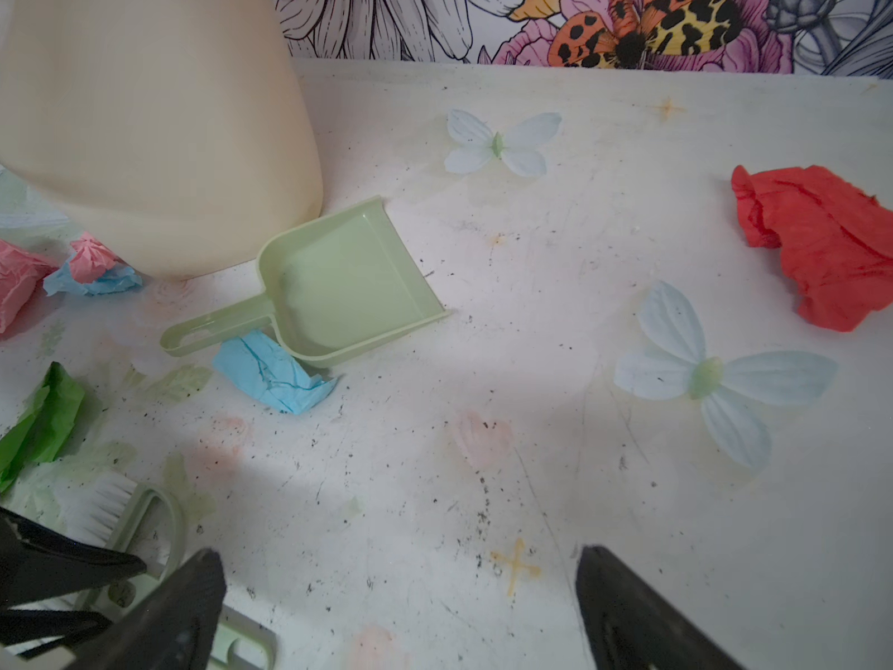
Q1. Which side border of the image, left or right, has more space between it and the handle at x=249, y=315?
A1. Right

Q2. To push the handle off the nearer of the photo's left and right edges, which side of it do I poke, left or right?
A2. Right

